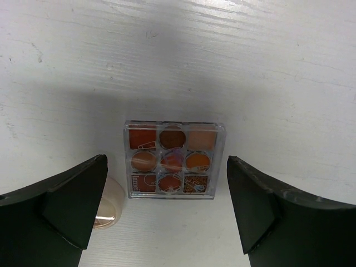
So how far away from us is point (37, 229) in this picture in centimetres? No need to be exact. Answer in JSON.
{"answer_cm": 8}
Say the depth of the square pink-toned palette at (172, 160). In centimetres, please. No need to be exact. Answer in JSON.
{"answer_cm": 17}
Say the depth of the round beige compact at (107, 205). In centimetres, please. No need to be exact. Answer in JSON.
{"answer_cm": 17}
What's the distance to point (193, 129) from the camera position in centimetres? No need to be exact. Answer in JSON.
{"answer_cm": 15}
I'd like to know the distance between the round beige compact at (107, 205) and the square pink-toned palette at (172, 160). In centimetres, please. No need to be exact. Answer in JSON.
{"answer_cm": 6}
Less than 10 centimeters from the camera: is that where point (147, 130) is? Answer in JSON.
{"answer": false}
